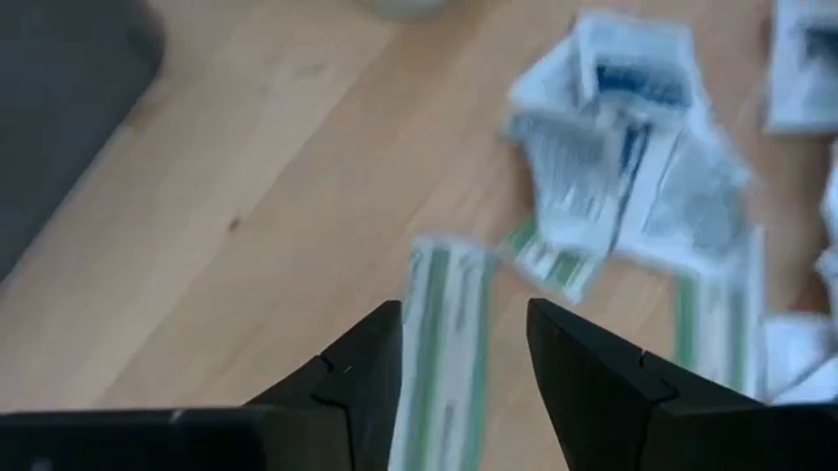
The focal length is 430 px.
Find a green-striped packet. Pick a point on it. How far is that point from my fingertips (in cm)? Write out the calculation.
Where the fingertips would meet: pixel (461, 313), depth ≈ 11.0 cm
Green-striped packet: pixel (559, 270), depth ≈ 15.0 cm
Ahead = object depth - fingertip depth = 15.0 - 11.0 = 4.0 cm
Right of the fingertips ≈ 3.9 cm
Down from the fingertips ≈ -0.8 cm
Distance = √(ahead² + right² + down²) = √(4.0² + 3.9² + (-0.8)²) = 5.6 cm
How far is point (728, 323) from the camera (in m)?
0.159
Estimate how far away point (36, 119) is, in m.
0.118
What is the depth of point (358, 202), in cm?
15.2
